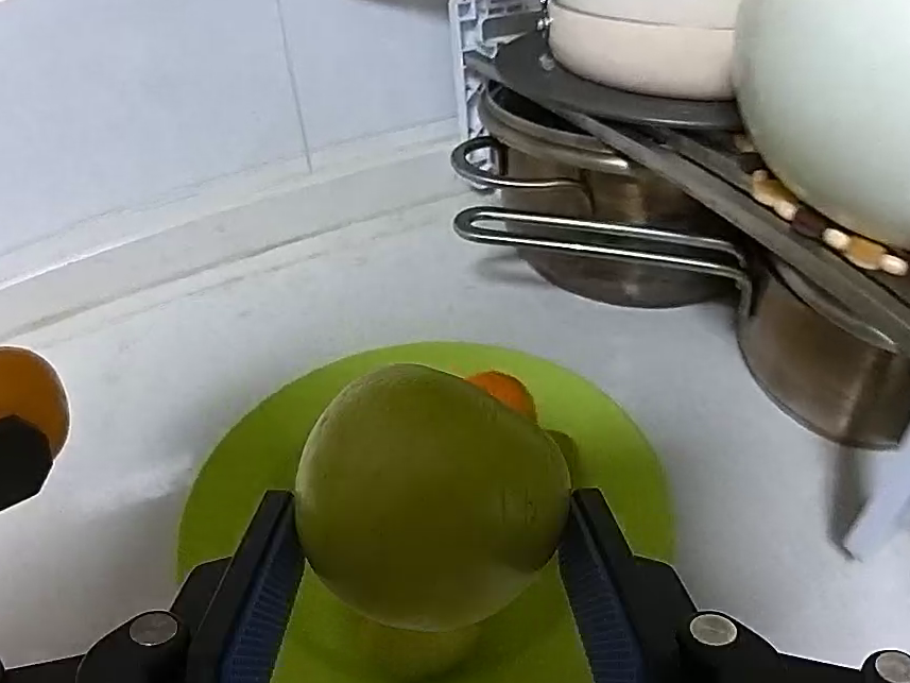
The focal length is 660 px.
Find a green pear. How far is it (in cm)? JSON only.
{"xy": [430, 495], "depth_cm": 9.7}
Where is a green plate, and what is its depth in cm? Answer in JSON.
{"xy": [525, 682], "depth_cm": 21.5}
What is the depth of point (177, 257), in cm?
47.0
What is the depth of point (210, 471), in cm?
30.1
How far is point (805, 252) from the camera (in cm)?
21.9
